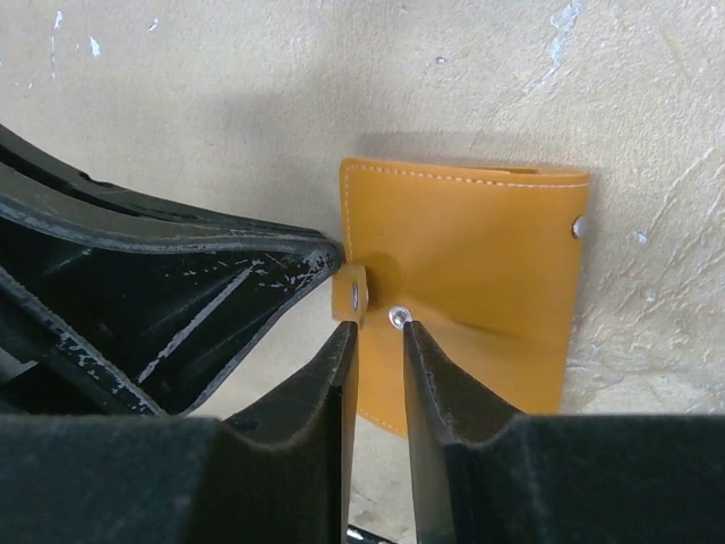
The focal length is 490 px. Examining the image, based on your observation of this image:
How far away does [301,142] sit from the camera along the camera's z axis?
18.2 centimetres

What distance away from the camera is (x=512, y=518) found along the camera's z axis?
0.129 ft

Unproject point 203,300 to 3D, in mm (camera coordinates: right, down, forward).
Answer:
(-49, 9, 154)

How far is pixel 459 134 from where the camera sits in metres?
0.154

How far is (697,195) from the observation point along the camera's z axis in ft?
0.426

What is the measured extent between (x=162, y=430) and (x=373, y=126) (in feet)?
0.481

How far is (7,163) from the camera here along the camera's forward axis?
0.413ft

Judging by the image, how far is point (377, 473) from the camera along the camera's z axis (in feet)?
0.764

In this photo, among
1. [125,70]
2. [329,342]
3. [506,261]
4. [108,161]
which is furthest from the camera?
[108,161]

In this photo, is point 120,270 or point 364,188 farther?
point 364,188

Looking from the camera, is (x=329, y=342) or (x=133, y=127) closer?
(x=329, y=342)

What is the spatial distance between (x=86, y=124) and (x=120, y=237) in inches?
5.52

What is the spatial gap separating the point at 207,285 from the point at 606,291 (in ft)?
0.409

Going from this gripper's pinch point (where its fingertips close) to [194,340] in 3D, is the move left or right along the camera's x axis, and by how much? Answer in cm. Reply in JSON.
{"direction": "left", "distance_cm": 5.8}

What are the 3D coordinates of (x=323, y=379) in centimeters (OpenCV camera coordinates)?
(-0.8, 2.1, 9.7)

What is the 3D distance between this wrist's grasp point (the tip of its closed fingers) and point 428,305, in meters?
0.022

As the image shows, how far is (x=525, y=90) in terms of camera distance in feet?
0.461

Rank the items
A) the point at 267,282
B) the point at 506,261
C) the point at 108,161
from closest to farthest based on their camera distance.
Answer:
the point at 506,261 → the point at 267,282 → the point at 108,161

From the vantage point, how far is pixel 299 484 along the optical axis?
2.15 inches

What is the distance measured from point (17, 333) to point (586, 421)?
0.393 feet

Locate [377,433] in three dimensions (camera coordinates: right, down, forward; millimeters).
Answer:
(7, 73, 223)

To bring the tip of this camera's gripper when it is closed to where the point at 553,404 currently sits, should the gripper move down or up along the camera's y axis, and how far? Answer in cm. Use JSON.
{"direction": "down", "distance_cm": 2.6}

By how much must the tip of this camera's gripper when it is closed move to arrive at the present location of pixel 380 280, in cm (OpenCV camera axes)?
(0.1, -1.5, 2.1)

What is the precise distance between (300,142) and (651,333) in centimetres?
13.6

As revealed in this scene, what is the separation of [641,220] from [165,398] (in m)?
0.150

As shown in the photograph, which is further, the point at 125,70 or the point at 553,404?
the point at 125,70

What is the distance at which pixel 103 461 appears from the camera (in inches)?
1.29
